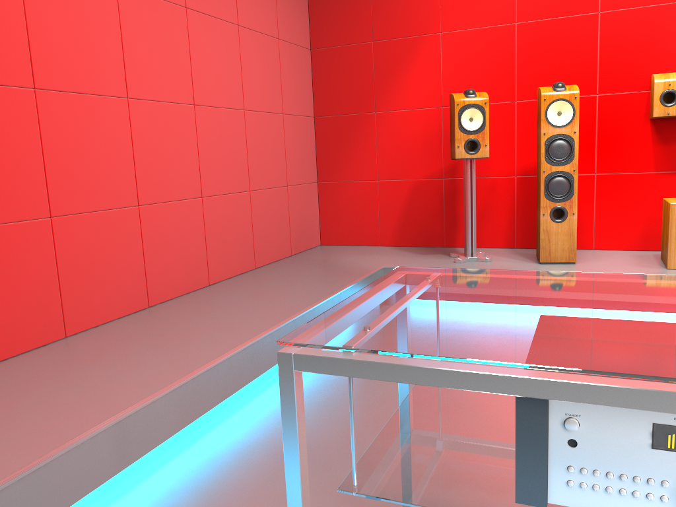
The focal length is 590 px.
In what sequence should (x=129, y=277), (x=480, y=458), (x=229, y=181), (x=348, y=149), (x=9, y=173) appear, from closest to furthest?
(x=480, y=458)
(x=9, y=173)
(x=129, y=277)
(x=229, y=181)
(x=348, y=149)

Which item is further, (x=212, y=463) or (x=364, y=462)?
(x=212, y=463)

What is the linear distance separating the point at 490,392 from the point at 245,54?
10.9ft

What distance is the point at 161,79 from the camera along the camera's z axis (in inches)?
115

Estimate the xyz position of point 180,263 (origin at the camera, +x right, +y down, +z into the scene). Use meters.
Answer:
(-0.83, 0.05, 3.09)

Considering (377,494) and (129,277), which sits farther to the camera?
(129,277)

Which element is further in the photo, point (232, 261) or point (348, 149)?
point (348, 149)

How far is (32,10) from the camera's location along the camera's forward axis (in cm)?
225

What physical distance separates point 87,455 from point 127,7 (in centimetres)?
206

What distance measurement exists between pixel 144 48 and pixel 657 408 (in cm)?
277

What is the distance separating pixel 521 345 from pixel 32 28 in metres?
2.29

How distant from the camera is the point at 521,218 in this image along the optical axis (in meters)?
4.03

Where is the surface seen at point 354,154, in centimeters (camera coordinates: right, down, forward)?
(12, -75, 444)

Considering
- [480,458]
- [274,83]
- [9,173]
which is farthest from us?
[274,83]

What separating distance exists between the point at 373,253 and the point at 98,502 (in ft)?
9.11

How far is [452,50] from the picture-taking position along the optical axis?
403cm

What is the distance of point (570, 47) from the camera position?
3.74 meters

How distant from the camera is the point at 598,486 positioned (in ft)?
2.30

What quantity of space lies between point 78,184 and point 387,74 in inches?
98.4

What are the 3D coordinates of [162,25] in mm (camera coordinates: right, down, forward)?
(-874, -1138, 2921)

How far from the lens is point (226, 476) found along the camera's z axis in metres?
1.77

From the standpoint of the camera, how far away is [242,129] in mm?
3604

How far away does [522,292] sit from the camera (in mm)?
1003
